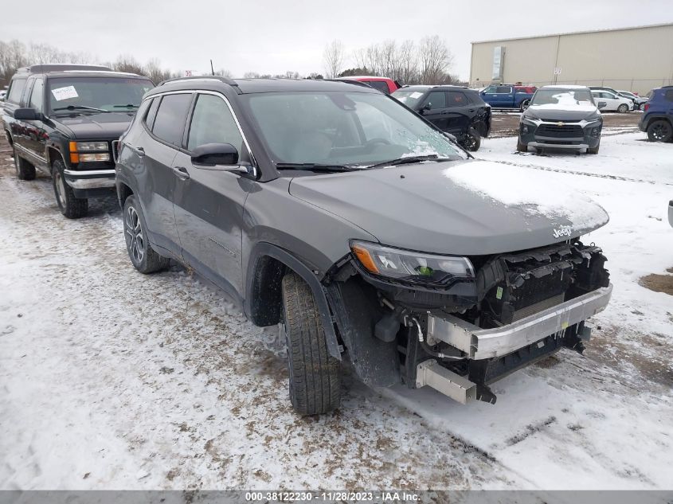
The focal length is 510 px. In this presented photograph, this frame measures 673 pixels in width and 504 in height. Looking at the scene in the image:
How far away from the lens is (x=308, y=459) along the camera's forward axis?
259 cm

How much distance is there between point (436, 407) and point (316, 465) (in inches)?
32.8

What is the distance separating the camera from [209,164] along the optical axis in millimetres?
3016

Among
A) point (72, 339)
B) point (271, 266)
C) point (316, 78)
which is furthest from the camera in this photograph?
point (316, 78)

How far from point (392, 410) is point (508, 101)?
103 feet

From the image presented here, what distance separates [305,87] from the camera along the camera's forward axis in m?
3.72

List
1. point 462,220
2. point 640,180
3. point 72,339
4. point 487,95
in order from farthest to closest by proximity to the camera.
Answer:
point 487,95 → point 640,180 → point 72,339 → point 462,220

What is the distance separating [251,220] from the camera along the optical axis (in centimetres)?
298

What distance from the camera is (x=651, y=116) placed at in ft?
50.1

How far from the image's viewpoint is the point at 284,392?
10.4ft

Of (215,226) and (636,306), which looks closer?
(215,226)

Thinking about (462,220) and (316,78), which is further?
(316,78)

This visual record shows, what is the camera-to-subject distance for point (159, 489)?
239 cm

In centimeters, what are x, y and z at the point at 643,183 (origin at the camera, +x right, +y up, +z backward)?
(565, 126, -927)

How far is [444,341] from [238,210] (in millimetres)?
1465

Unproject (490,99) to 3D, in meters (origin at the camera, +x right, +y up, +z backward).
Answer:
(9.49, 9.39, -31.17)

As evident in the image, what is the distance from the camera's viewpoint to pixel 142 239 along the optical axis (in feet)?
16.4

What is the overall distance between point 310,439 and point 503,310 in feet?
4.06

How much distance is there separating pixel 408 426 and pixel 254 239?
4.51ft

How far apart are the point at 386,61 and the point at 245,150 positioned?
72382 millimetres

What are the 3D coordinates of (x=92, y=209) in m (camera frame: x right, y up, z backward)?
(-3.86, 0.68, -8.00)

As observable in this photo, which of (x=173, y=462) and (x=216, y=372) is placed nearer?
(x=173, y=462)

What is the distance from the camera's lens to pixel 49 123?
7.37m
